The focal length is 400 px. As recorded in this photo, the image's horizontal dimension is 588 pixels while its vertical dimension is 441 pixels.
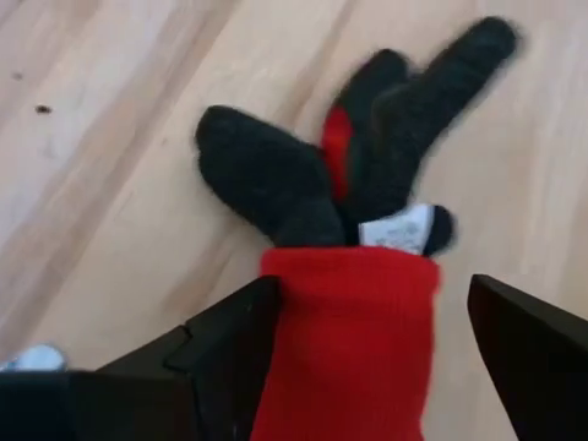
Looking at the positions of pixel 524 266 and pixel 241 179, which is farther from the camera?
pixel 524 266

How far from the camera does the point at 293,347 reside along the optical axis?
0.104m

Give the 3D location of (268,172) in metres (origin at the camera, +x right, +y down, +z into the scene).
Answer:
(-0.008, -0.015, 0.128)

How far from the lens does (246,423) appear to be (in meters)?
0.083

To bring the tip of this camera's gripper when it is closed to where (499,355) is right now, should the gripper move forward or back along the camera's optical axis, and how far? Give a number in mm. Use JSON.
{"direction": "back", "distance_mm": 23}

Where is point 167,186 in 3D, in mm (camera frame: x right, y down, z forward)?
(-47, -13, 155)

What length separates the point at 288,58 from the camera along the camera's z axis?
0.174 meters

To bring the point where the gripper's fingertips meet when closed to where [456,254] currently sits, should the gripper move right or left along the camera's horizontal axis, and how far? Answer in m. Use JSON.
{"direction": "right", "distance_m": 0.048}

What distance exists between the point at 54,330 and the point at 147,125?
8.0cm

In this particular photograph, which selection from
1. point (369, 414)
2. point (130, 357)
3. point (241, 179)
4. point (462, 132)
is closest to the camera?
point (130, 357)

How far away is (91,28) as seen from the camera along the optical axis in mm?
167

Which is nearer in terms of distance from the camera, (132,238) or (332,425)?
(332,425)

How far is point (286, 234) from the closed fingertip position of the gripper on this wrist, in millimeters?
30

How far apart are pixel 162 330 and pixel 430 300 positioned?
0.093 m

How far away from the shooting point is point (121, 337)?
140 millimetres

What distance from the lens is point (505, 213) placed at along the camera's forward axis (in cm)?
16.9

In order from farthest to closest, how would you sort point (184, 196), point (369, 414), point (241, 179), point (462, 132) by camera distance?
point (462, 132), point (184, 196), point (241, 179), point (369, 414)

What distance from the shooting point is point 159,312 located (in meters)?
0.143

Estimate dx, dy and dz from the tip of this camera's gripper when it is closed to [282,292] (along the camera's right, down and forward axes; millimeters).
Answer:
(-24, 0, 0)

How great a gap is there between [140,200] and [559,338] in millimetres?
138

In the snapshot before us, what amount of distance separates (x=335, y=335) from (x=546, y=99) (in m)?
0.172

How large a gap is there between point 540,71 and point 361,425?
19.3cm

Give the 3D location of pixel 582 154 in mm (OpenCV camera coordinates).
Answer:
(143, -33, 182)

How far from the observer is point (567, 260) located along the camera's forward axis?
167mm

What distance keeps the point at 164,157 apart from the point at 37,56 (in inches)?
2.46

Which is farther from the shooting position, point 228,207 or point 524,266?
point 524,266

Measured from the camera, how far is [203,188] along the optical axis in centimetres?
15.6
